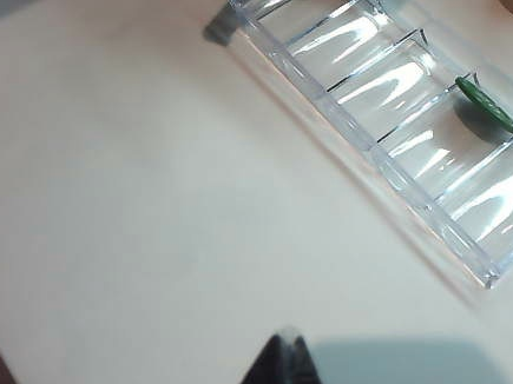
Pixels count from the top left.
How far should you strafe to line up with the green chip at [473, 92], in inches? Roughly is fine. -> Just about 3 inches to the right.
